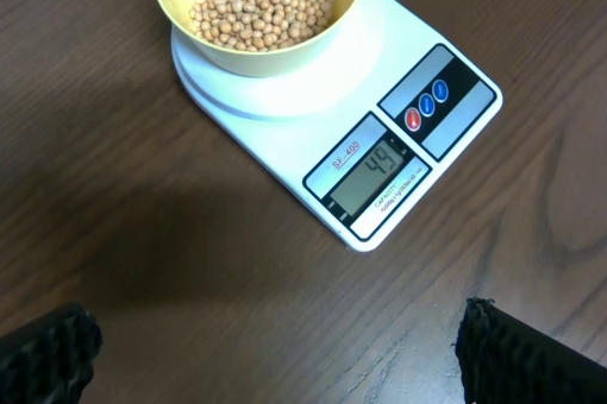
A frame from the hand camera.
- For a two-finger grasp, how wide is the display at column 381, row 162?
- Roughly 1.9 centimetres.
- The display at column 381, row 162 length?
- Roughly 5.2 centimetres.
